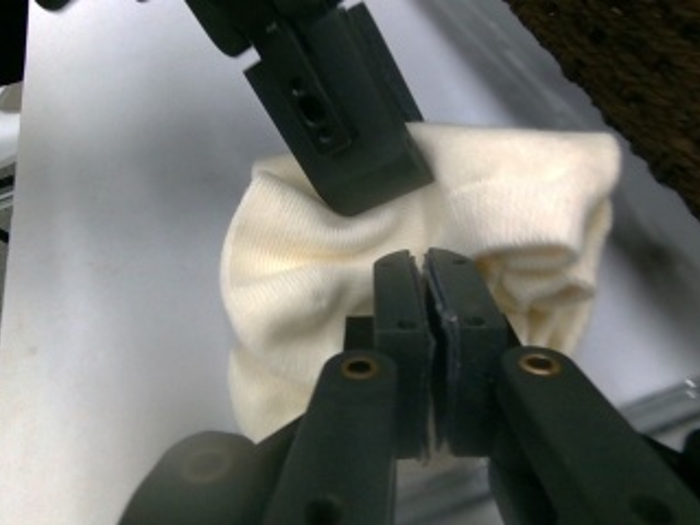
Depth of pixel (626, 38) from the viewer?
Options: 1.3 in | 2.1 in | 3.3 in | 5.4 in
5.4 in
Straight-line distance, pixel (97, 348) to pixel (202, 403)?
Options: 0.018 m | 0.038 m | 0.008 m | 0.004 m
0.038 m
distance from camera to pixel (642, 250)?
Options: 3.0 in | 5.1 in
5.1 in
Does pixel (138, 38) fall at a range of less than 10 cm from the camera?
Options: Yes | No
No
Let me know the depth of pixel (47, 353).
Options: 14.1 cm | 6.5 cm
14.1 cm
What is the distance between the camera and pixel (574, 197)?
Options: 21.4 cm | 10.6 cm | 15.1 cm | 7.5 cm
7.5 cm
